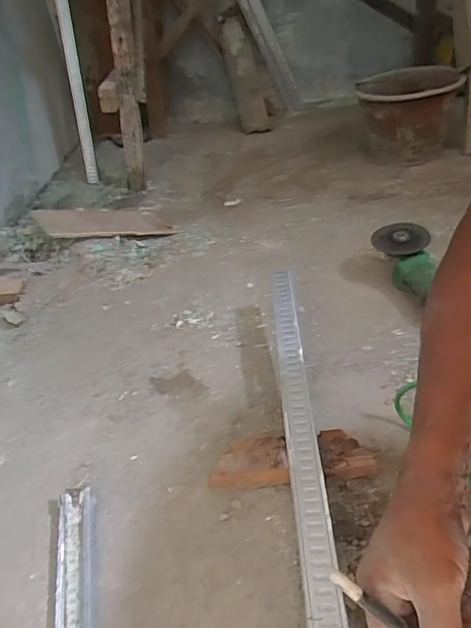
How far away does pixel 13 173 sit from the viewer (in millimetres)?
1237

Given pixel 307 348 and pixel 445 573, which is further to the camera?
pixel 307 348

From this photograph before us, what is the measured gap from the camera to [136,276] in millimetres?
940

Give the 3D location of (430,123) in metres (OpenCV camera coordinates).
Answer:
(0.510, -0.499, 1.181)

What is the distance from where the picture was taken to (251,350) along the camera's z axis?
742mm

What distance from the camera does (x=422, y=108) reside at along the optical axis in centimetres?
115.9

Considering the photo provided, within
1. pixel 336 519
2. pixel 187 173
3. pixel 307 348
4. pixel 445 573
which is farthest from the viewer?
pixel 187 173

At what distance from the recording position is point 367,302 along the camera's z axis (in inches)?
31.74

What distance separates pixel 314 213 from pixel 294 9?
0.784 metres

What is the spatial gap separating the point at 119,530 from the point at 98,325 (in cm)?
40.7

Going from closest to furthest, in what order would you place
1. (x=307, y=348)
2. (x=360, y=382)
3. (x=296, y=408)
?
1. (x=296, y=408)
2. (x=360, y=382)
3. (x=307, y=348)

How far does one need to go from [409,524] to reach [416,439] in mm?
60

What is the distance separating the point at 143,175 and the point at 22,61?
0.472m

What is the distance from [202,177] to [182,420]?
92.9 centimetres

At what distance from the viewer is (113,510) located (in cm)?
55.1

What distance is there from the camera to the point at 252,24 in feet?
5.146

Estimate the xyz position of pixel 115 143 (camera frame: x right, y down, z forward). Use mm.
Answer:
(-445, -629, 1668)

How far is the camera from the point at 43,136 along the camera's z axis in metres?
1.488

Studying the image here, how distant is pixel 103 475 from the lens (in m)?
0.591

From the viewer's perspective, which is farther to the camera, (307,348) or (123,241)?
(123,241)

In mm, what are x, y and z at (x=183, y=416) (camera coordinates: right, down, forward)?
(-75, 147, 650)

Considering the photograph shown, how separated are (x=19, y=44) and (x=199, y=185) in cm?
63.3

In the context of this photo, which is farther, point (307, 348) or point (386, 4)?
point (386, 4)
